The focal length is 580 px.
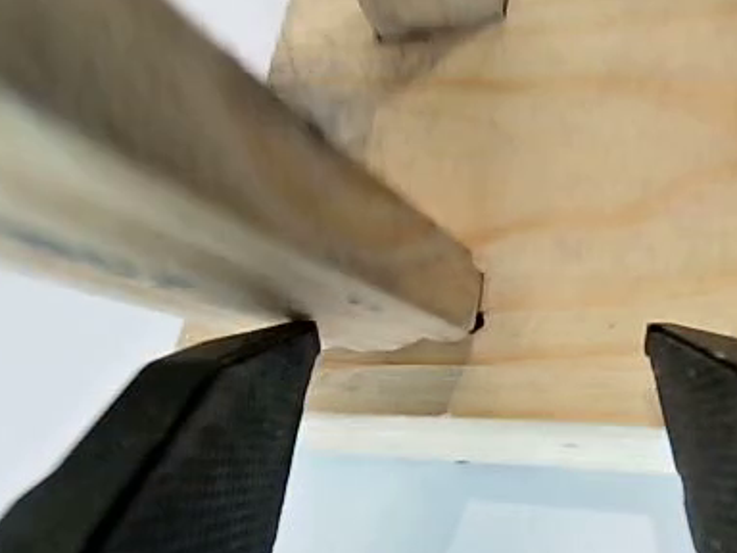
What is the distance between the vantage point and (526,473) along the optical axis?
0.12 m

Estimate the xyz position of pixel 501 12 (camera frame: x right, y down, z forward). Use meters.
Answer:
(0.034, -0.068, 0.148)

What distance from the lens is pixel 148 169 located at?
2.35 inches

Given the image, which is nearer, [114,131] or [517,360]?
[114,131]

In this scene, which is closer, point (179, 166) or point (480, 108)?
point (179, 166)

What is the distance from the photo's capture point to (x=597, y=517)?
0.346 ft

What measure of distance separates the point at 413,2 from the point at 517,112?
43 mm

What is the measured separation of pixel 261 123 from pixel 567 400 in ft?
0.22

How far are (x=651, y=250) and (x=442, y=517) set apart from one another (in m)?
0.07

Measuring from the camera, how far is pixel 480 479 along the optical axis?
11.9 cm

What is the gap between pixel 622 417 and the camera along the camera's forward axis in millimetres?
93

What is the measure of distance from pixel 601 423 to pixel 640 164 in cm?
5.6

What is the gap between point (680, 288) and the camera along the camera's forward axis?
3.92 inches

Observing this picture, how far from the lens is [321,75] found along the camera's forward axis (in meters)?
0.17

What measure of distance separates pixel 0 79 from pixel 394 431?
88 millimetres

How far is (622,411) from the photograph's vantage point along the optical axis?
0.308 feet

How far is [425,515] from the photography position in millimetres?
121

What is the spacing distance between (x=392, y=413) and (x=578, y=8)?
0.11 meters

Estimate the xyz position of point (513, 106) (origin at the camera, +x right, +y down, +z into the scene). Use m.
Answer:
(0.034, -0.040, 0.134)

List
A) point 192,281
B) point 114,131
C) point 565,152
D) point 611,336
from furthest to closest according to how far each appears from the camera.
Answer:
1. point 565,152
2. point 611,336
3. point 192,281
4. point 114,131

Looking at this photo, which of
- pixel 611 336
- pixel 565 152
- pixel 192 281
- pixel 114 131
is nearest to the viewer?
pixel 114 131

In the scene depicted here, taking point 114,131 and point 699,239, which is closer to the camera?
point 114,131

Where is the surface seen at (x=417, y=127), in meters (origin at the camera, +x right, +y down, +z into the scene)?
(0.012, -0.036, 0.144)
